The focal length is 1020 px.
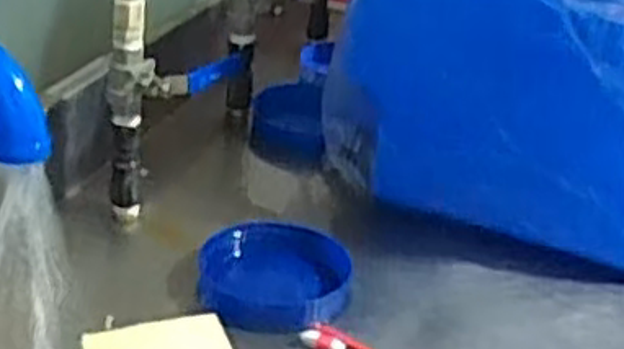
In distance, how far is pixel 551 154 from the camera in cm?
86.7

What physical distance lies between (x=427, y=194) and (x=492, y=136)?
88 mm

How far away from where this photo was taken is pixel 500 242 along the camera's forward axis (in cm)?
93.2

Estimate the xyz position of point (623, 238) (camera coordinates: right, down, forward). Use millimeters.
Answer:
(257, 52, 880)

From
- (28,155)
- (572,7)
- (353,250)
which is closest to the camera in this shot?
(28,155)

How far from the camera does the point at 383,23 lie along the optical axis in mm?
876

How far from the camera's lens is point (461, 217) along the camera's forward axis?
36.91 inches

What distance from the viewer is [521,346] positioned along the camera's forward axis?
2.648 feet

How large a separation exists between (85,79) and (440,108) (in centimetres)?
31.1

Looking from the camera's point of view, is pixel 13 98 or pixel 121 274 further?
pixel 121 274

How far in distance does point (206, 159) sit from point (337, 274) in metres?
0.283

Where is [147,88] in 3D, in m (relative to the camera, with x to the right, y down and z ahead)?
(-0.137, -0.072, 0.841)

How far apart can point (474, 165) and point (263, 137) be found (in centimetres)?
26.5

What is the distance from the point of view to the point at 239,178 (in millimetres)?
1091

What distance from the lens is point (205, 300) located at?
31.04 inches

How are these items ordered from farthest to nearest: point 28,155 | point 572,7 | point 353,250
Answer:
point 353,250, point 572,7, point 28,155

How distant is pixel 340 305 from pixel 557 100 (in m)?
0.241

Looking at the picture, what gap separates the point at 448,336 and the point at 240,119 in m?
0.375

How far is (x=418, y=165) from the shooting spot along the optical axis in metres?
0.919

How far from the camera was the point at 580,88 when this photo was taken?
825mm

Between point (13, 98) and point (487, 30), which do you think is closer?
point (13, 98)

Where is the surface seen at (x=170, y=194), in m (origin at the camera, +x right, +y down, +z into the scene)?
(-0.148, 0.022, 1.060)
